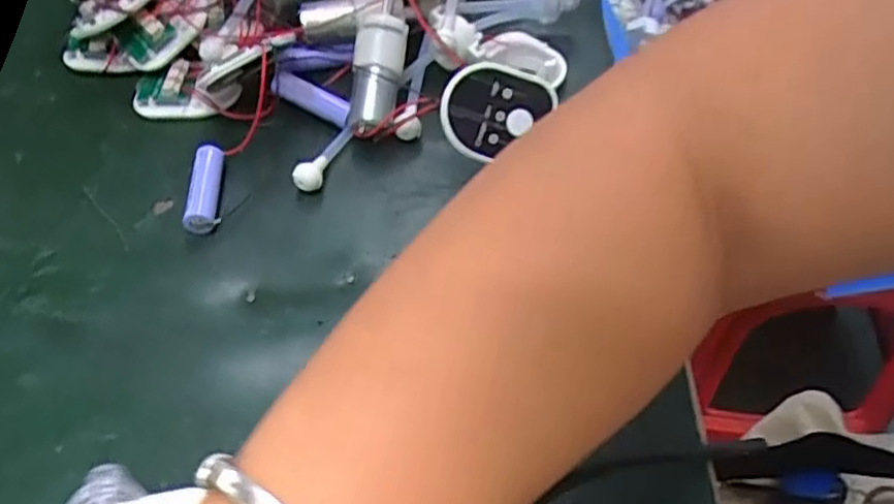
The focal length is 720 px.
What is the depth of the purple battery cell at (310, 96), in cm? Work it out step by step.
Edge pixels: (272, 79), (346, 116)
True size ≈ 4.5 cm
Apparent size = √((346 - 272)² + (116 - 79)²) = 83 px
Depth = focal length × true size / apparent size = 720 × 4.5 / 83 = 39.0 cm
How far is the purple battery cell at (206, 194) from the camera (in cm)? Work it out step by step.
Edge pixels: (215, 144), (199, 235)
True size ≈ 4.6 cm
Apparent size = √((215 - 199)² + (235 - 144)²) = 92 px
Depth = focal length × true size / apparent size = 720 × 4.6 / 92 = 36.0 cm
